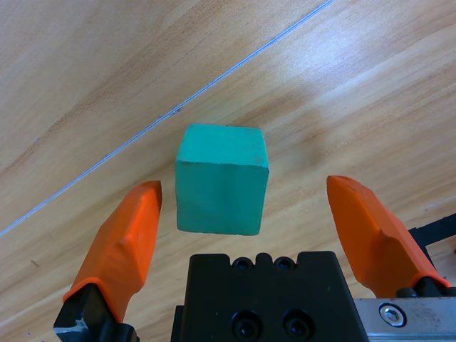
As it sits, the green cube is 41 millimetres tall.
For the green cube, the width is 39 millimetres.
